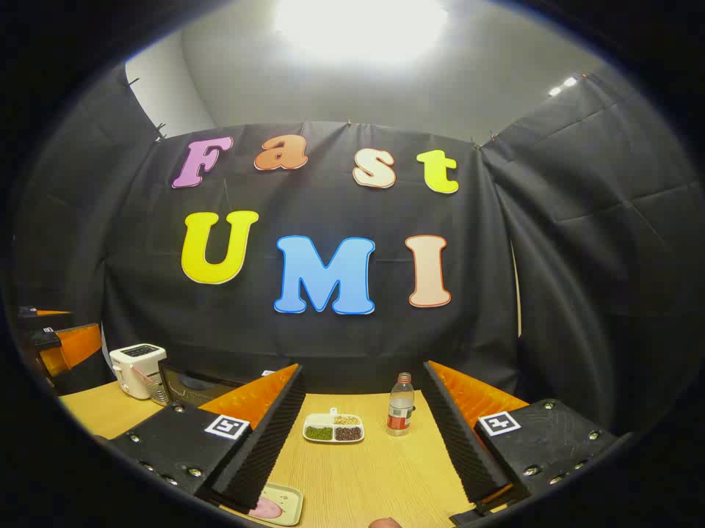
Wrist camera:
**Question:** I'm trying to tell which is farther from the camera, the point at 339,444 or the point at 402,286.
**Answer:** The point at 402,286, by depth.

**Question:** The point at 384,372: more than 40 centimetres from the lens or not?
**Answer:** yep

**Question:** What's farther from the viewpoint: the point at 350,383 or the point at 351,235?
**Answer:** The point at 351,235 is further away.

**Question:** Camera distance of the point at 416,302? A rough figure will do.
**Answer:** That's 83 centimetres.

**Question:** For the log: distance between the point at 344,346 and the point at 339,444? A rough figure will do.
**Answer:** About 39 centimetres.

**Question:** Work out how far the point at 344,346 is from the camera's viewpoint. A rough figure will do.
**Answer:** Roughly 76 centimetres.

